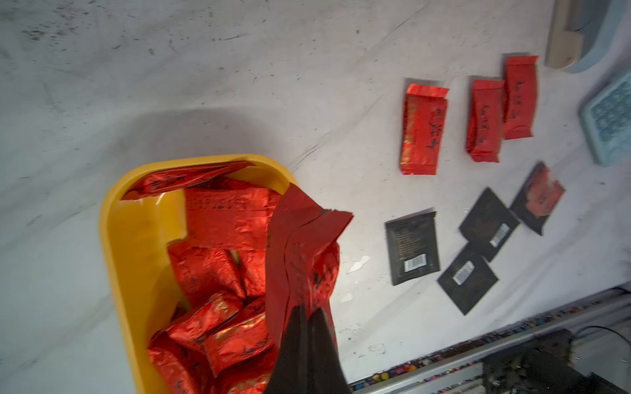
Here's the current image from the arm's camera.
### Compute the depth of the black square sachet @ x=467, y=279 in camera coordinates.
347 mm

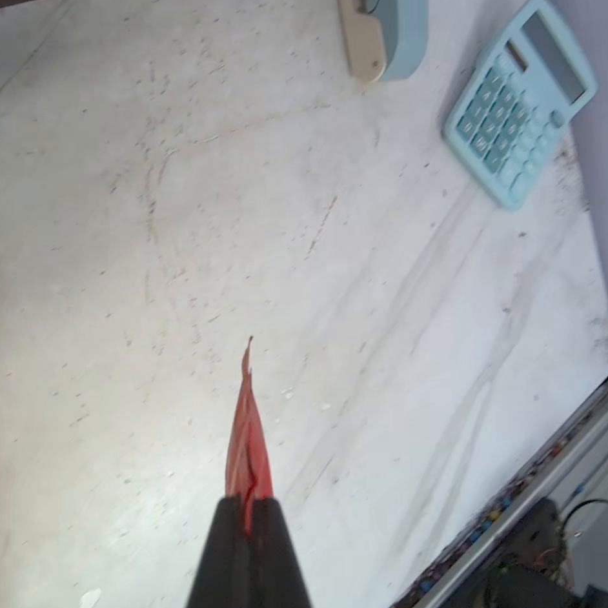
### Compute the depth of the calculator in camera coordinates.
409 mm

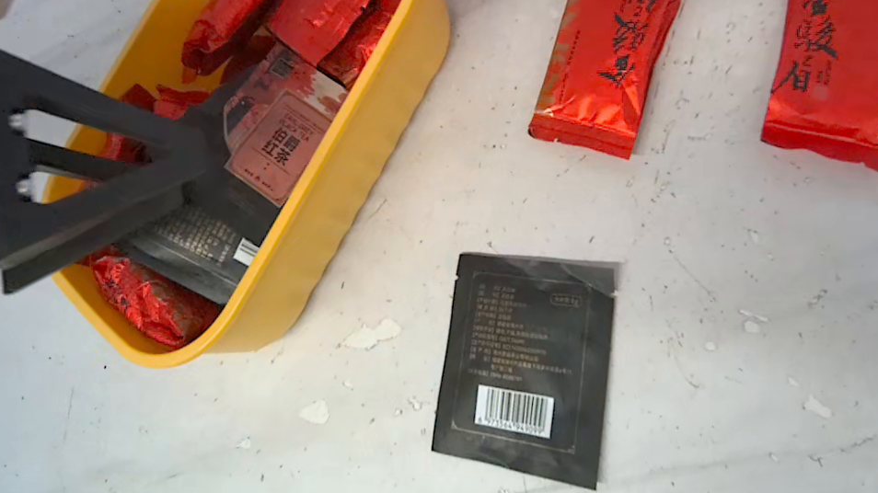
### Compute the depth of the black tea bag in camera coordinates.
291 mm

